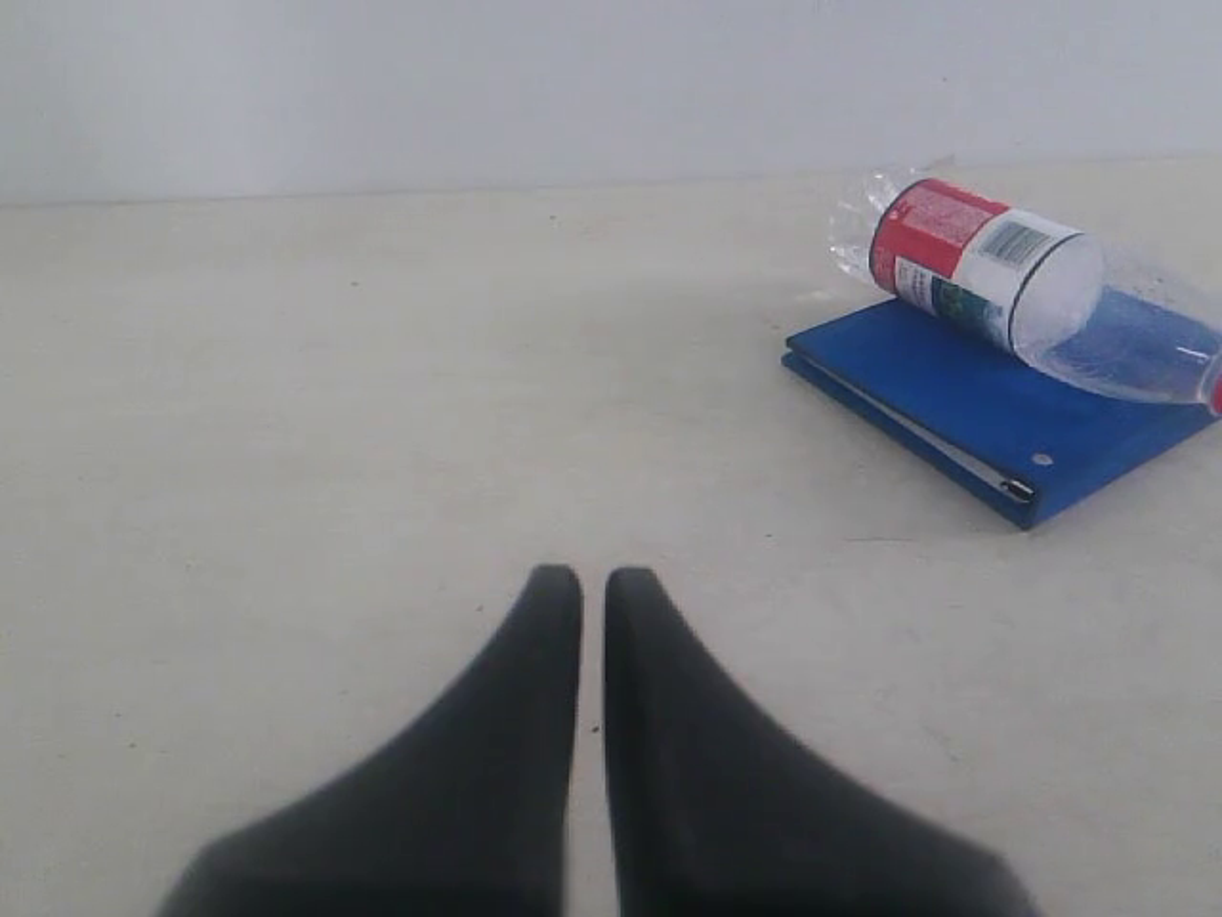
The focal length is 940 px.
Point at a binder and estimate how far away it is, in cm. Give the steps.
Location: (955, 392)
Endpoints: (785, 353), (1126, 473)
Size in pixels = √((1126 - 785)² + (473 - 353)²) = 361 px
Real size ≈ 15.4 cm
Depth = focal length · real size / size in pixels = 940 · 15.4 / 361 = 40.1 cm
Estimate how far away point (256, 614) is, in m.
0.33
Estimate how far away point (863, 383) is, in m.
0.42
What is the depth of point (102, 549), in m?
0.35
